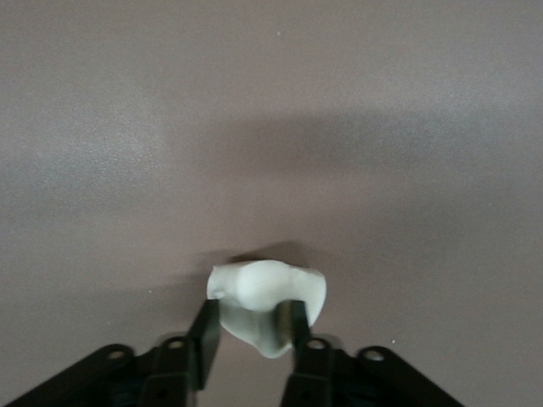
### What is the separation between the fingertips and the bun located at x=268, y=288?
1.0 inches

